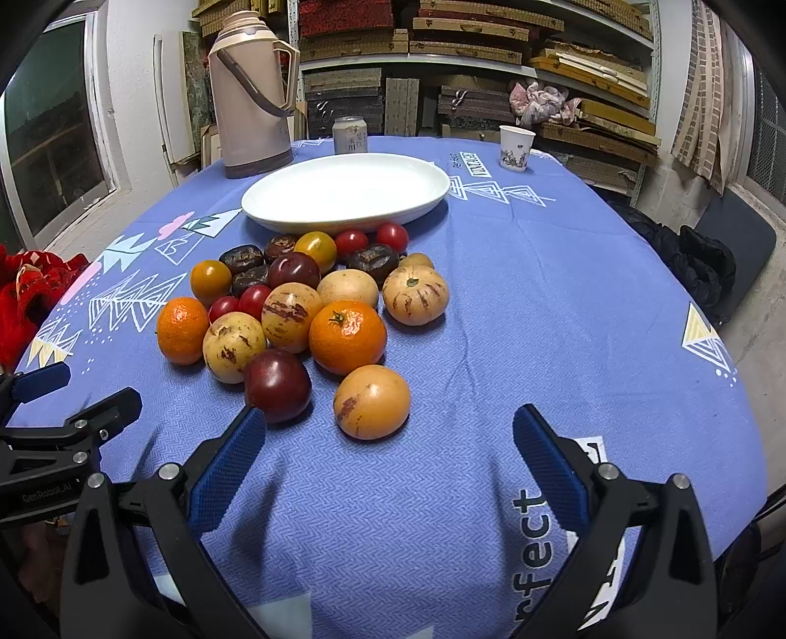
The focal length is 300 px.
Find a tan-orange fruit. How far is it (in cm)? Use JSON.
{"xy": [372, 401], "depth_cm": 14.0}
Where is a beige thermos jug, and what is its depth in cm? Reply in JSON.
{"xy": [250, 93], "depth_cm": 39.3}
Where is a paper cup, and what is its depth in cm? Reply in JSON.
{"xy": [515, 148], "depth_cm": 46.6}
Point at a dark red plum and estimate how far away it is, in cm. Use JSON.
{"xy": [277, 386], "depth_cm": 14.2}
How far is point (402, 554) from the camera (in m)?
0.11
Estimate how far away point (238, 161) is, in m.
0.50
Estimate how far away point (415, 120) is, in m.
1.25
